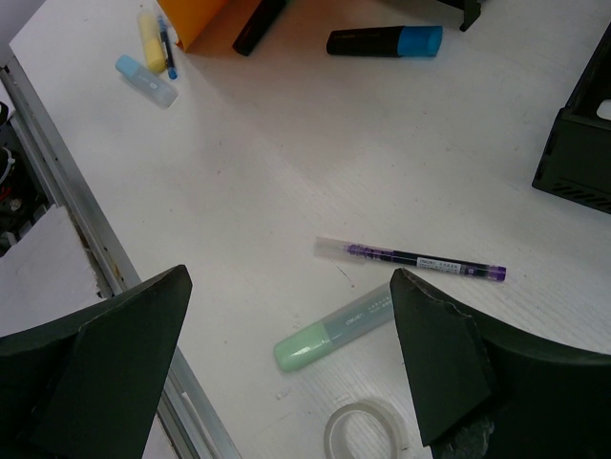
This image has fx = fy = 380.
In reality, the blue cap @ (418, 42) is 2.4 cm wide.
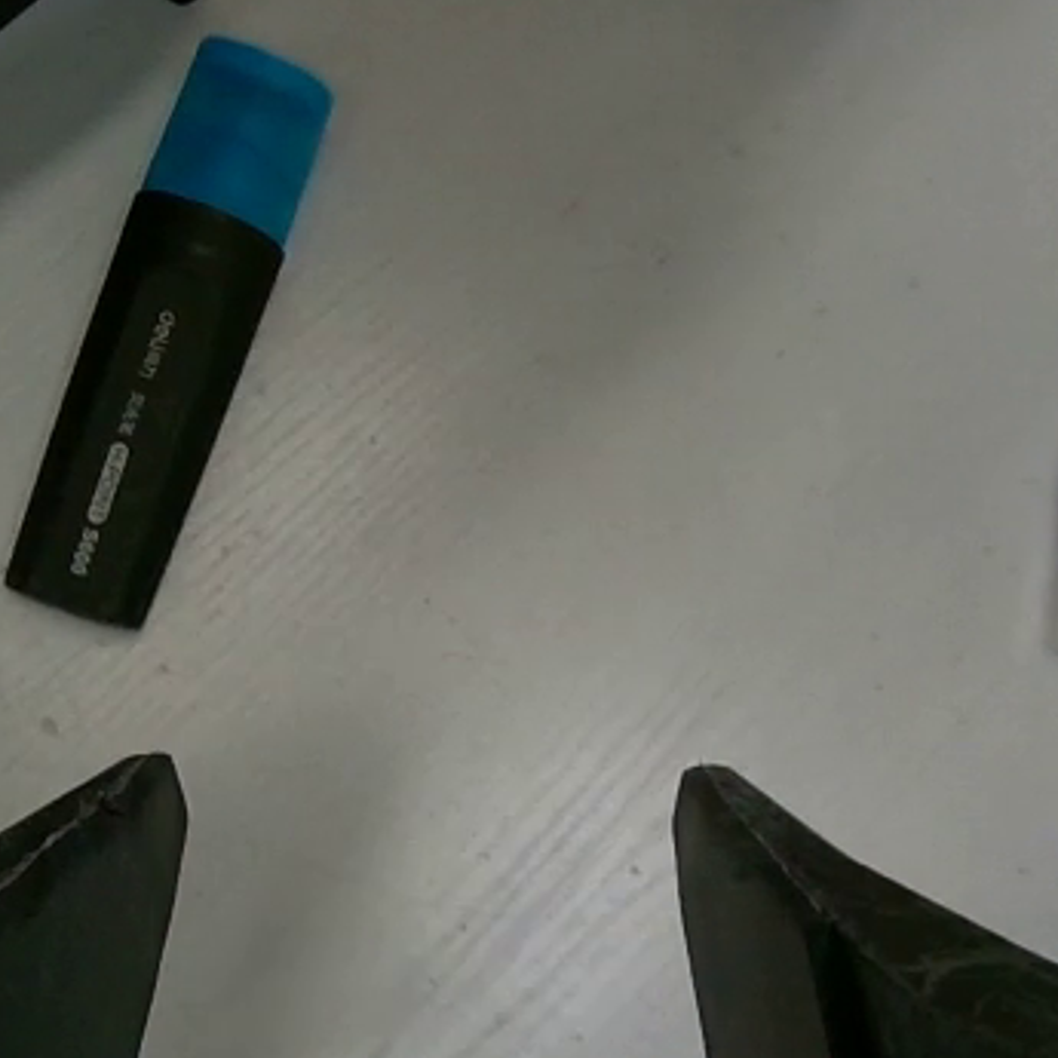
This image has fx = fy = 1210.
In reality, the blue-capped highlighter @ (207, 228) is 2.6 cm wide.
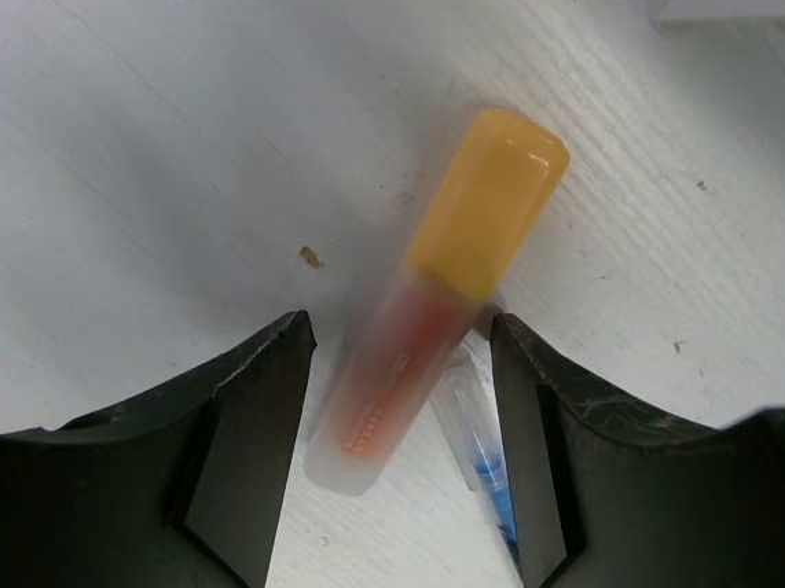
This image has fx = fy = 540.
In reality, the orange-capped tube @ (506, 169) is 2.3 cm wide.
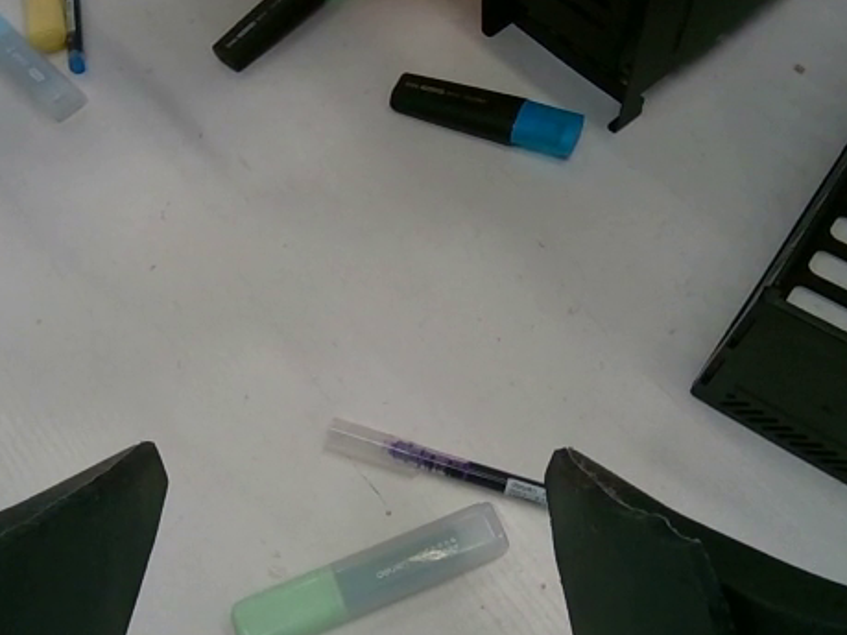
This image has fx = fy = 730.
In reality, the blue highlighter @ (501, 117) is 2.5 cm wide.
